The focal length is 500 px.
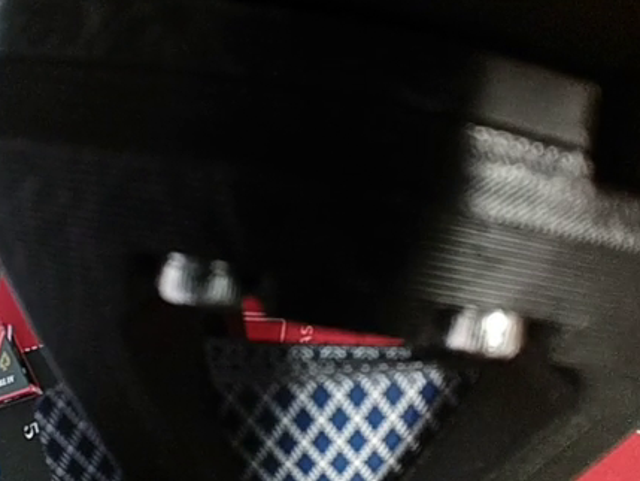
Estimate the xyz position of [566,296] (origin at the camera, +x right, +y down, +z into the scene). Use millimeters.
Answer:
(17, 4, 32)

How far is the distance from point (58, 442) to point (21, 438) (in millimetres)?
298

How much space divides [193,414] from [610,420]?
0.039 meters

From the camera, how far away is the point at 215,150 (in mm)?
30

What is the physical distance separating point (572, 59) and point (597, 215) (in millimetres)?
10

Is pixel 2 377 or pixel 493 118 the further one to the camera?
pixel 2 377

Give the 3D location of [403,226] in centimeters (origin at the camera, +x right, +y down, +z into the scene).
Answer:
(0.5, -0.1, 3.1)

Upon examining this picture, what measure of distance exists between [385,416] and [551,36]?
42mm

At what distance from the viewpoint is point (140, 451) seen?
43 millimetres

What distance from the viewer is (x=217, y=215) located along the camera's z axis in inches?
1.24

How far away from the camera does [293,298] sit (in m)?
0.035

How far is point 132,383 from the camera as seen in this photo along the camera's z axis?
39 millimetres

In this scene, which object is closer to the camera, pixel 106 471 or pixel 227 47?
pixel 227 47

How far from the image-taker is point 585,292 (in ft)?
0.105

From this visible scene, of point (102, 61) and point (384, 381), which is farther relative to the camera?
point (384, 381)

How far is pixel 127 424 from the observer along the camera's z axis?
0.042 meters

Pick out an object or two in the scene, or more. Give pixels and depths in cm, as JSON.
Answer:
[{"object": "blue-and-white checked playing card", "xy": [336, 460], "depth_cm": 5.4}]

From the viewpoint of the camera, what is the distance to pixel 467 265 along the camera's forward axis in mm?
32
